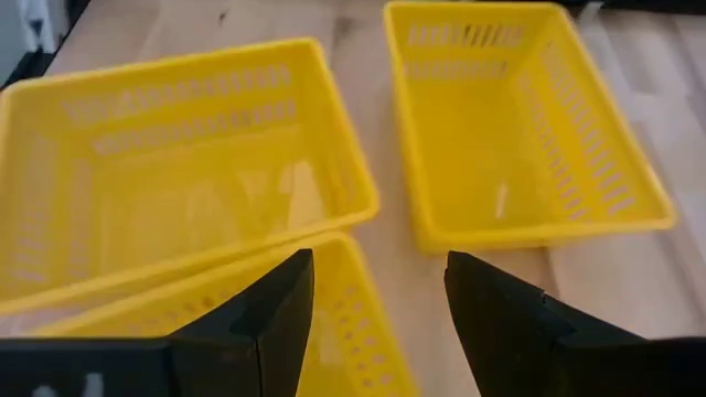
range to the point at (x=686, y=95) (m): 0.27
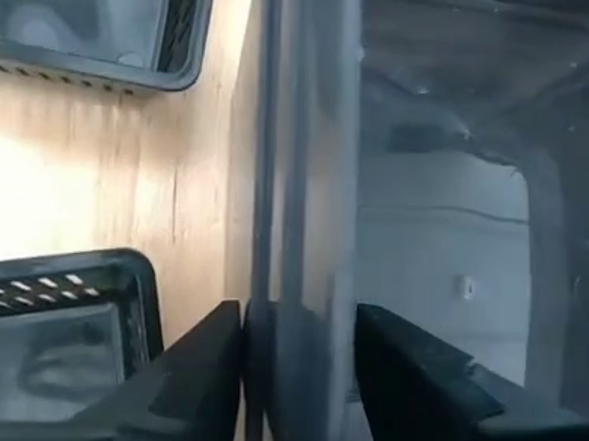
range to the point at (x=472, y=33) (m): 0.23
